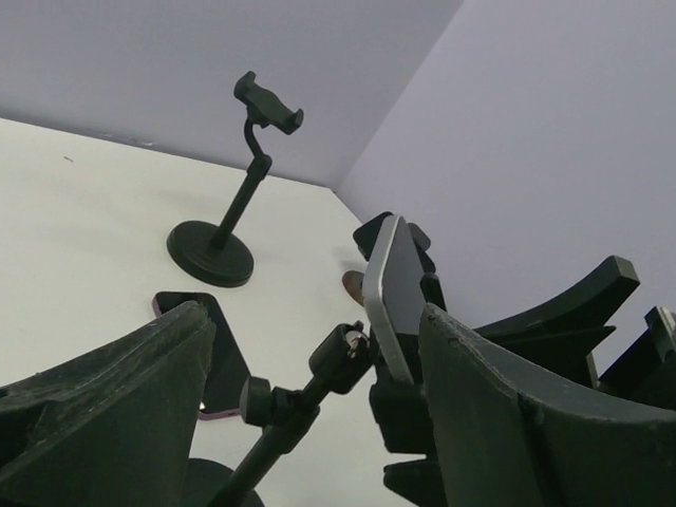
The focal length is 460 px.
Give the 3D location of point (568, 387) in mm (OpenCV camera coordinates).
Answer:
(41, 24, 82)

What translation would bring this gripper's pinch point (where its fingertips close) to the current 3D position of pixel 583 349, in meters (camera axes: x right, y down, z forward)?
(0.127, 0.028, 0.073)

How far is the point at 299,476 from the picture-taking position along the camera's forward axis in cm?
39.5

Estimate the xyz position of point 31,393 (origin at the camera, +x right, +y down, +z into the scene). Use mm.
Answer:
(-50, 23, 72)

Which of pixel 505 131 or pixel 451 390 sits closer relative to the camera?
pixel 451 390

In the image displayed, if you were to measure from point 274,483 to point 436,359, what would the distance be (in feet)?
1.023

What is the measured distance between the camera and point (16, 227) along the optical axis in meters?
0.435

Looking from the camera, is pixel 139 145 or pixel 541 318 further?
pixel 139 145

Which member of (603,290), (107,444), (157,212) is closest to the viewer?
(107,444)

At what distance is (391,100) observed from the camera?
3.213 ft

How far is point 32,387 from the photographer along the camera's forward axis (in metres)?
0.077

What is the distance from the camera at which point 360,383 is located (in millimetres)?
548

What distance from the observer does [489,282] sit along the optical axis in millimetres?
844

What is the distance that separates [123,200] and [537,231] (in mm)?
654

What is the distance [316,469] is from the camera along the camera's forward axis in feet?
1.351

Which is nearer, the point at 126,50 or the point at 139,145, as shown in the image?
the point at 126,50

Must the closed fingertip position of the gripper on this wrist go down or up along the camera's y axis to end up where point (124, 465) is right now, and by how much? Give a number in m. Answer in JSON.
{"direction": "down", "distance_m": 0.023}

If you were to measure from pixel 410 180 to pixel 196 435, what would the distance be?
71.5 centimetres

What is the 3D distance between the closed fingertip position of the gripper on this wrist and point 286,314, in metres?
0.434

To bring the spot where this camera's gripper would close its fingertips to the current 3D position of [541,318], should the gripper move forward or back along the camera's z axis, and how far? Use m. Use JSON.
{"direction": "forward", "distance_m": 0.084}

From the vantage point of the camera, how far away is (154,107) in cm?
68.5

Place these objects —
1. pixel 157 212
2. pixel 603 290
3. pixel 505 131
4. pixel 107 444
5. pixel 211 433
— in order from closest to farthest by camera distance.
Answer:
pixel 107 444 → pixel 603 290 → pixel 211 433 → pixel 157 212 → pixel 505 131

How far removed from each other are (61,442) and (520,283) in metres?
0.825

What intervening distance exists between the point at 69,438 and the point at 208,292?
466 millimetres

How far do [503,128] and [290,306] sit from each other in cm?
52.9

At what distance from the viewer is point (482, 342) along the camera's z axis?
0.107 meters

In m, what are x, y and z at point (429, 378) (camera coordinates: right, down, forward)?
(0.026, 0.036, 0.131)
